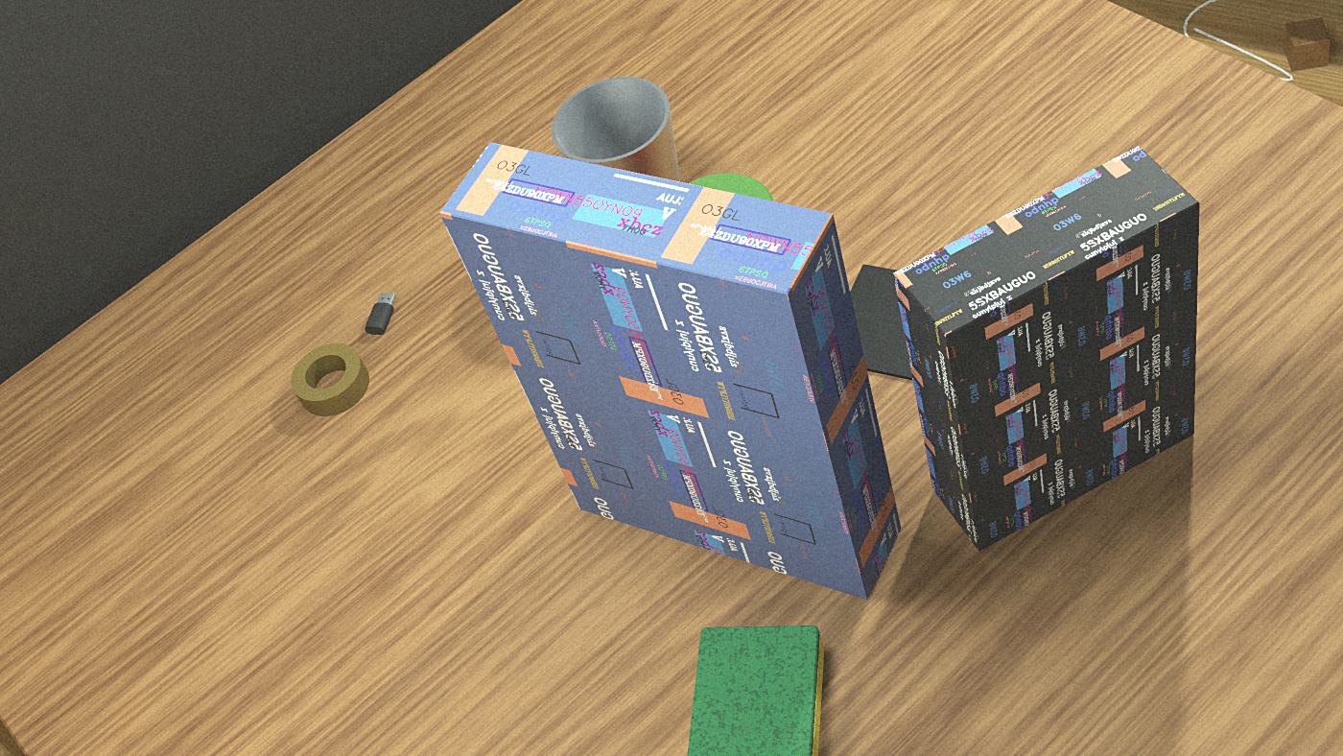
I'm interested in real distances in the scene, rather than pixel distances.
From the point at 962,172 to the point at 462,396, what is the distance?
40.6 centimetres

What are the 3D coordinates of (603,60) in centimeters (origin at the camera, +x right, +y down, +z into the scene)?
(-5.7, -26.9, 143.0)

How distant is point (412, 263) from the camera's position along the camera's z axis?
4.360 feet

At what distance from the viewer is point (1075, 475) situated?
1.042 metres

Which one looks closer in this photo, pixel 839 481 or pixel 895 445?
pixel 839 481

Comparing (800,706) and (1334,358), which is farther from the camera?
(1334,358)

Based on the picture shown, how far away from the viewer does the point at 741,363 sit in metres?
0.898

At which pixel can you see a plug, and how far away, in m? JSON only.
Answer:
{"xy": [381, 315], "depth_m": 1.287}

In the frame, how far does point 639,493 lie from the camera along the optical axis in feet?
3.545

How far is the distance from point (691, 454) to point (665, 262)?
18.1cm

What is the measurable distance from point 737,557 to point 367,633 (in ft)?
0.825

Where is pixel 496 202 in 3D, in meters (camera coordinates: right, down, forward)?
(-0.095, -0.095, 0.914)

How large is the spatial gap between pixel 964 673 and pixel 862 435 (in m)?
0.161

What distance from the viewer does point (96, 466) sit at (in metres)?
1.269

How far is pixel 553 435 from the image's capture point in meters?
1.072

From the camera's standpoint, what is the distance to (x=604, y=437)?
1.041 metres

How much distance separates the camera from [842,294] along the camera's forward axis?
0.891 m

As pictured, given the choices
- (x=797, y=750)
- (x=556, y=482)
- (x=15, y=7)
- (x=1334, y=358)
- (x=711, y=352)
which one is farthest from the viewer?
(x=15, y=7)
